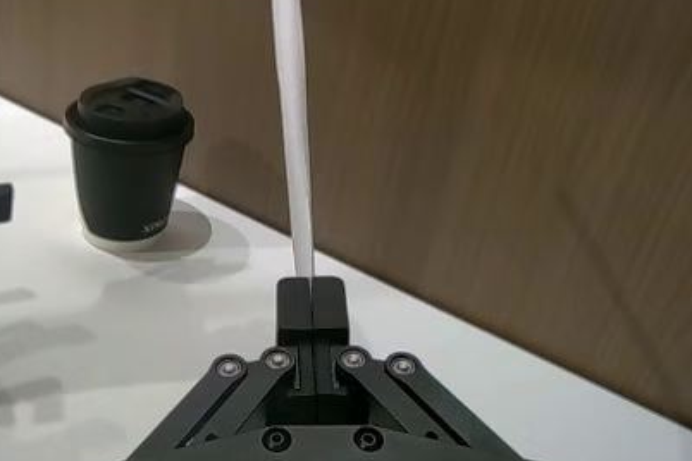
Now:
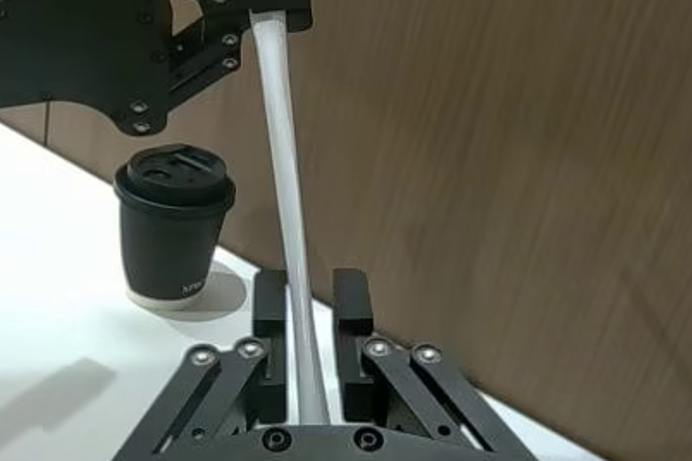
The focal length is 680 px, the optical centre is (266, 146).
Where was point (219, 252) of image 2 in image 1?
[180, 189]
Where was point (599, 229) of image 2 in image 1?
[573, 143]
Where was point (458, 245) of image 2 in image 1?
[428, 167]
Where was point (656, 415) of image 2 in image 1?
[631, 327]
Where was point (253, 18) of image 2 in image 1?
moved
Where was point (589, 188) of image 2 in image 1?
[562, 100]
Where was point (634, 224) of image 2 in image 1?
[608, 135]
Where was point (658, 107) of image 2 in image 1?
[634, 10]
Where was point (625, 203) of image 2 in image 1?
[600, 114]
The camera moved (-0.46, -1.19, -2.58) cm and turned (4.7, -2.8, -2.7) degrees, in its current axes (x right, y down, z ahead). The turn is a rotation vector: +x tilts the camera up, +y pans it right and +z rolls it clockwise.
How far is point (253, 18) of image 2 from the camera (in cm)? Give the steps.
Match in image 1: it moved, so can't triangulate
Depth by eye ≈ 21.8 cm
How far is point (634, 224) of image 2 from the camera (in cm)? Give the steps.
Match in image 1: (608, 135)
Lens distortion: small
Without the rotation = (608, 135) rotated by (-4.7, 2.8, 2.7) degrees = (651, 209)
Disparity in x = 651 - 634 = 17 px
Pixels from centre = 651 - 266 = 385 px
Depth = (focal length · move right - pixels from centre · move ahead) / disparity = (680 · (-0.46) - 385 · (-2.58)) / 17 = (-312.8 - (-993.3)) / 17 = 680.5 / 17 = 40.0 cm
